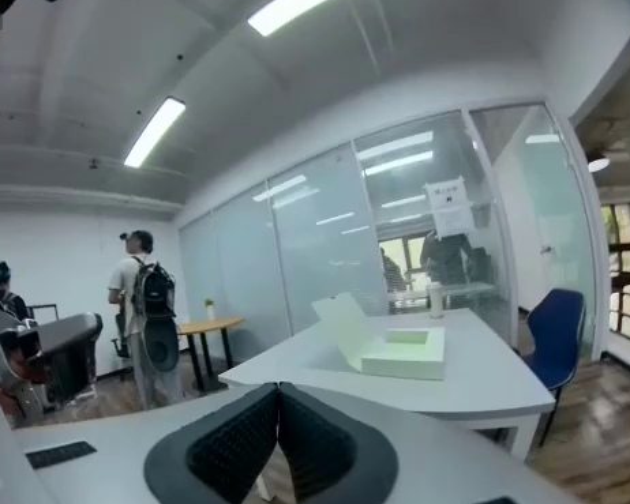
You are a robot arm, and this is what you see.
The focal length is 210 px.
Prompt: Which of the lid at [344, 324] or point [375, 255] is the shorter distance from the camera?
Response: lid at [344, 324]

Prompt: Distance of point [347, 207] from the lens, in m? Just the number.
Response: 2.00

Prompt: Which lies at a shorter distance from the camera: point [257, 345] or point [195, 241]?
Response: point [257, 345]

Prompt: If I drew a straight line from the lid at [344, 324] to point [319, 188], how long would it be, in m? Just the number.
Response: 1.68

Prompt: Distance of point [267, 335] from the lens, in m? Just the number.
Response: 2.34

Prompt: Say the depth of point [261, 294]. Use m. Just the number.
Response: 2.41

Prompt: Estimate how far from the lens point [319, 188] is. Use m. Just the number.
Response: 2.13

